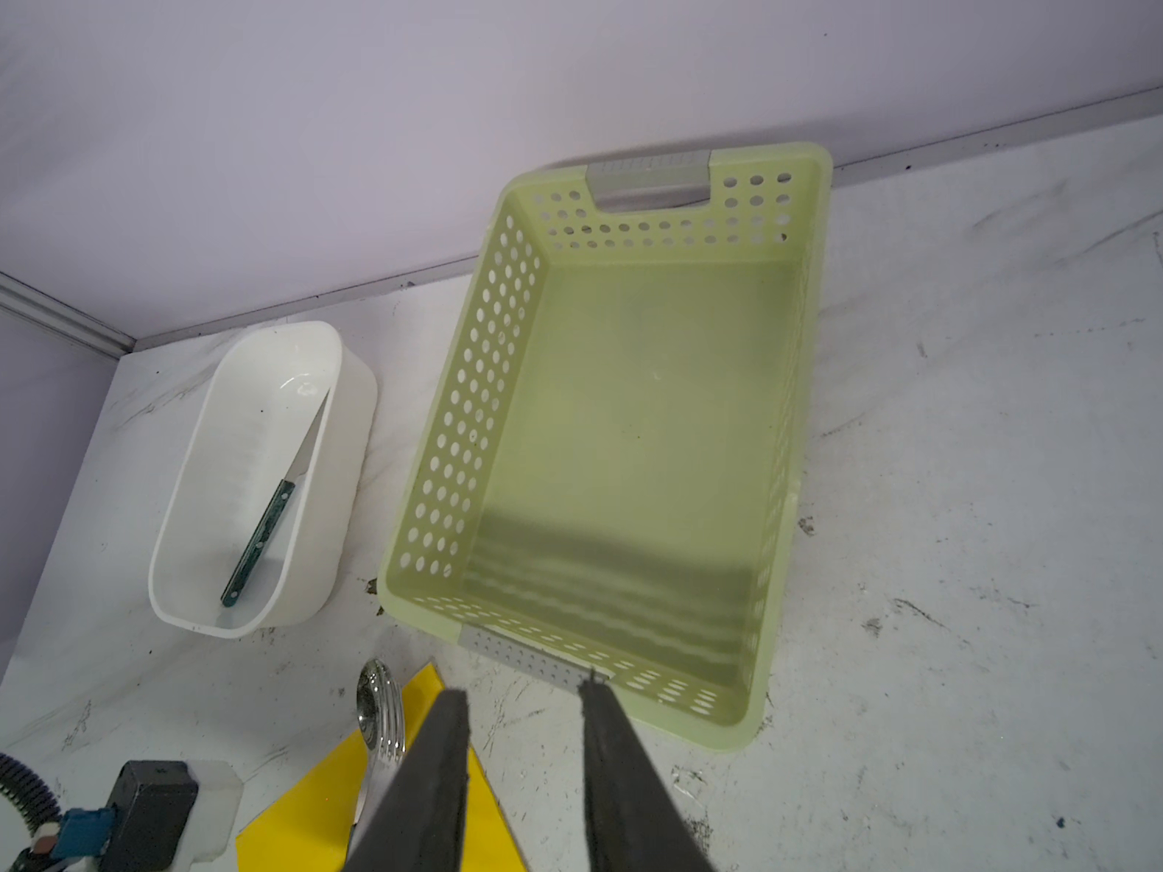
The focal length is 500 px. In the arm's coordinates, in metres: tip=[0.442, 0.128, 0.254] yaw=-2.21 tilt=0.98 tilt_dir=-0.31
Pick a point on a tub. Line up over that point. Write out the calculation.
Tub: at (350, 429)
Going straight down, the gripper lands at: (667, 688)
Gap right in the image: about -0.247 m
Gap up in the image: about 0.185 m
Image right, in the arm's axes = (cos(yaw), sin(yaw)) = (cos(-2.21), sin(-2.21)) = (-0.597, -0.803)
Image up, in the arm's axes = (-sin(yaw), cos(yaw)) = (0.803, -0.597)
Move = gap right * image right + gap up * image up = -0.247 * (-0.597, -0.803) + 0.185 * (0.803, -0.597) = (0.296, 0.088) m
New position = tip + move = (0.442, 0.128) + (0.296, 0.088) = (0.738, 0.216) m
Length of the move = sqrt(0.296^2 + 0.088^2) = 0.309 m
Lined up before moving (within 0.02 m)? 0.309 >= 0.02, so no
